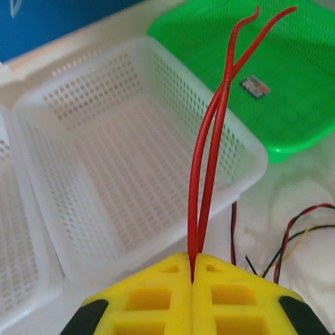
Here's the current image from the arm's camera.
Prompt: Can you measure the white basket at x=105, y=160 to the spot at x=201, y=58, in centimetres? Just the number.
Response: 28.9

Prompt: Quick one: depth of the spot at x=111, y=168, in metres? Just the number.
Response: 0.477

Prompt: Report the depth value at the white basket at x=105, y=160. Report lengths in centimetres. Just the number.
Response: 48.8

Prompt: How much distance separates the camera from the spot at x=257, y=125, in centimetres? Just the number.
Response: 45.6

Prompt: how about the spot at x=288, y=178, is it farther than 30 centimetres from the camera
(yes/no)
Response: yes

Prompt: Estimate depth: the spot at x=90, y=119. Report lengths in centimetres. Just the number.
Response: 53.0

